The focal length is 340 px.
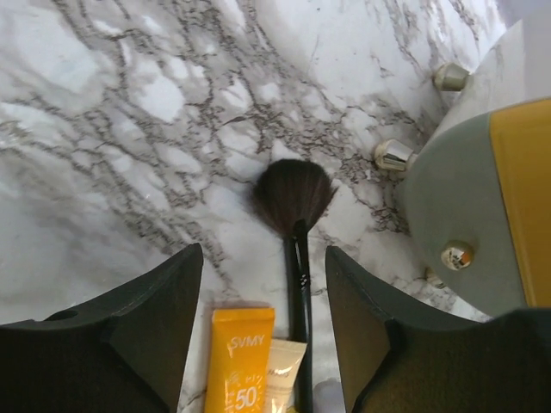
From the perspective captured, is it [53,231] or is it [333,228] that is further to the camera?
[333,228]

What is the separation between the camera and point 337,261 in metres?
0.123

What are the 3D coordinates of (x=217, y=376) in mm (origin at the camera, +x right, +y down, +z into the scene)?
(-33, 91, 184)

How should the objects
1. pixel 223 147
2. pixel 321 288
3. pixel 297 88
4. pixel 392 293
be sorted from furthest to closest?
pixel 321 288
pixel 297 88
pixel 223 147
pixel 392 293

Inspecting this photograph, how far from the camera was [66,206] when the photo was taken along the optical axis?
143 millimetres

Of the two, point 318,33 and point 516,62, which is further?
point 516,62

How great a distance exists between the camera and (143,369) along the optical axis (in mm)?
84

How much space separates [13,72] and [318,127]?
169 mm

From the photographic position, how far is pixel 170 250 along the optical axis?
17.4 cm

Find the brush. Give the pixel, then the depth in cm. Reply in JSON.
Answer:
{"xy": [294, 202], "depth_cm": 20.9}

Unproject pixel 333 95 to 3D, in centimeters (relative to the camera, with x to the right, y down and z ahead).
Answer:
(4.0, -8.3, 24.3)

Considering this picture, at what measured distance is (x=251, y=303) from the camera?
210 mm

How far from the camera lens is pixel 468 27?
37.2 centimetres

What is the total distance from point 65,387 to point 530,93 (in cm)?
30.7

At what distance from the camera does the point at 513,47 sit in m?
0.273

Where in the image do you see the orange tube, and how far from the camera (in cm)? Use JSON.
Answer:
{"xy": [239, 362], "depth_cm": 18.9}

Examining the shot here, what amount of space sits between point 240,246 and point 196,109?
0.266 feet

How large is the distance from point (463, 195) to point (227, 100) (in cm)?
16.6

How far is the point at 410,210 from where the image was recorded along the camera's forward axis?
0.272m
